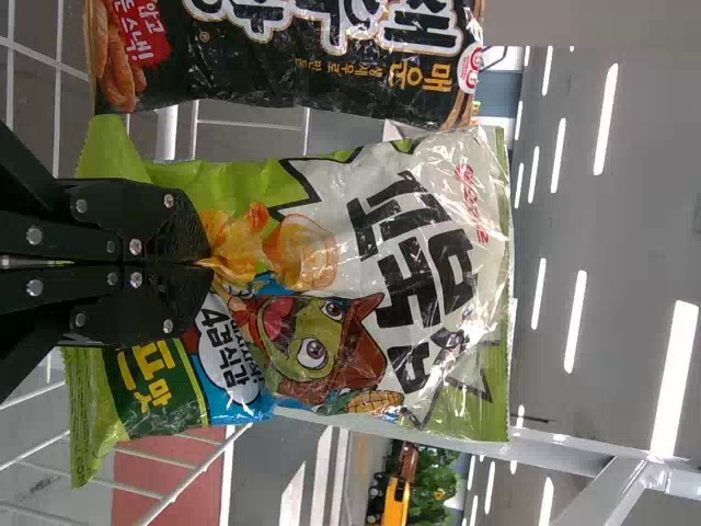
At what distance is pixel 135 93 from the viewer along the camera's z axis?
214mm

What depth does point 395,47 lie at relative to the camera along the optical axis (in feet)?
0.71

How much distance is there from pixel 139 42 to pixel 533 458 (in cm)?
30.1

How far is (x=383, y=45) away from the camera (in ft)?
0.70

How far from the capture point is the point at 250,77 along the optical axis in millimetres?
217

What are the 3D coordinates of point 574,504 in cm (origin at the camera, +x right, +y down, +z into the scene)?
(9.6, 10.8, 18.8)

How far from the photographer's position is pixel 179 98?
0.723ft

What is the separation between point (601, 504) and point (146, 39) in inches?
11.75

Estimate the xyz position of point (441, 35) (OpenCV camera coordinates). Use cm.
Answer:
(4.4, -11.6, 22.0)

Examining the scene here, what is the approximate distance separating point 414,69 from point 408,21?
0.02m

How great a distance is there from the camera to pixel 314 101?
23.4 cm

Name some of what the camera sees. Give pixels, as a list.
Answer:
- green bag (329, 285)

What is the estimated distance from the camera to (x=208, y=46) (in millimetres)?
206

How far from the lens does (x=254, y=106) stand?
265 millimetres
